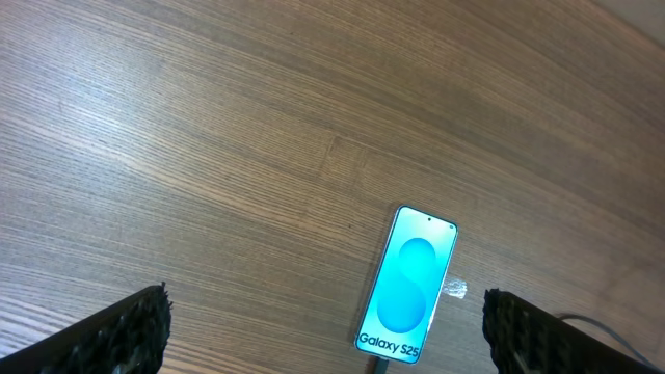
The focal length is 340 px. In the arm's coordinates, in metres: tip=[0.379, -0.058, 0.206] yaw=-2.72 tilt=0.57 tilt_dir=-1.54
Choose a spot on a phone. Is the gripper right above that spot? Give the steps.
Phone: at (398, 318)
Going straight down, the gripper lands at: (274, 239)
Offset right in the picture ≈ 0.120 m
Offset up in the picture ≈ -0.078 m
Picture right, in the arm's axes = (cos(yaw), sin(yaw)) = (cos(-2.72), sin(-2.72)) = (-0.912, -0.409)
Picture up, in the arm's axes = (-sin(yaw), cos(yaw)) = (0.409, -0.912)
Move = offset right × picture right + offset up × picture up = 0.120 × (-0.912, -0.409) + (-0.078) × (0.409, -0.912) = (-0.141, 0.022) m
New position = tip + move = (0.379, -0.058) + (-0.141, 0.022) = (0.238, -0.036) m
Length of the move = √((-0.141)² + 0.022²) = 0.143 m
Lined up (within 0.02 m)? 0.143 ≥ 0.02, so no
